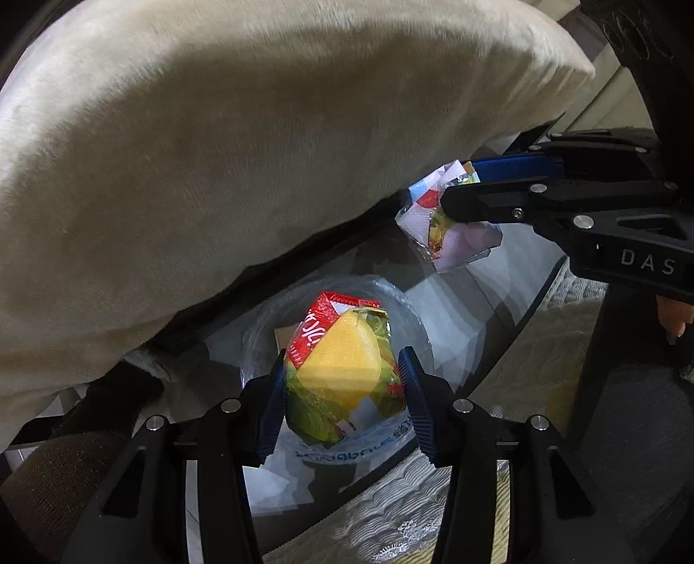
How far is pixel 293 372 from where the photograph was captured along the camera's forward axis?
96 millimetres

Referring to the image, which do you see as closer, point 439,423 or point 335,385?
point 439,423

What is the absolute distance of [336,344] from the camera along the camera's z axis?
103mm

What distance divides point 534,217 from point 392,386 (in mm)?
98

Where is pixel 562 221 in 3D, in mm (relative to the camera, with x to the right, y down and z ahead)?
(91, -29, 85)

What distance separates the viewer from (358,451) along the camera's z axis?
0.310 ft

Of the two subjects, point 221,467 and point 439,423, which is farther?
point 439,423

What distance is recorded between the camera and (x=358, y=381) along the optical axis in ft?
0.308

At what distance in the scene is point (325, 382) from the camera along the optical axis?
0.094 m

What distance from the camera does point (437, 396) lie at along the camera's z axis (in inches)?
3.09

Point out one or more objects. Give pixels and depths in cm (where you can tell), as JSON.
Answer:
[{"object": "yellow-and-red snack wrapper", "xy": [343, 369], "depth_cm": 9.7}, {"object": "clear plastic trash bag", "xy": [414, 322]}]

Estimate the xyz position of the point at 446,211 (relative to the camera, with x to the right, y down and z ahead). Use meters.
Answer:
(0.051, -0.041, 0.130)

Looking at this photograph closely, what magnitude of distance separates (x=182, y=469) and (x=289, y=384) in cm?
5.1

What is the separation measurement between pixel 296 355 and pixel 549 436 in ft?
0.301

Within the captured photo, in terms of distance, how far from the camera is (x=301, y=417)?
0.088m

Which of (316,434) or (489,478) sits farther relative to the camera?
(316,434)

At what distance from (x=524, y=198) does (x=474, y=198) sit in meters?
0.026

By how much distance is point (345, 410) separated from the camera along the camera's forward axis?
8.8 centimetres
